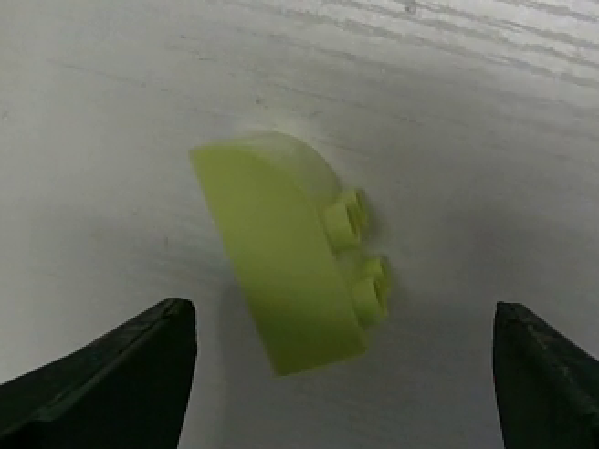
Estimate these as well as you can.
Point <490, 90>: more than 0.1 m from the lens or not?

yes

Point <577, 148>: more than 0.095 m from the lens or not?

yes

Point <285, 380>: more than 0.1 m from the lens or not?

yes

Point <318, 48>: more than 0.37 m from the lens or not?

no

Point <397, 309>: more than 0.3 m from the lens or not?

no

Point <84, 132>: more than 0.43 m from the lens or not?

no

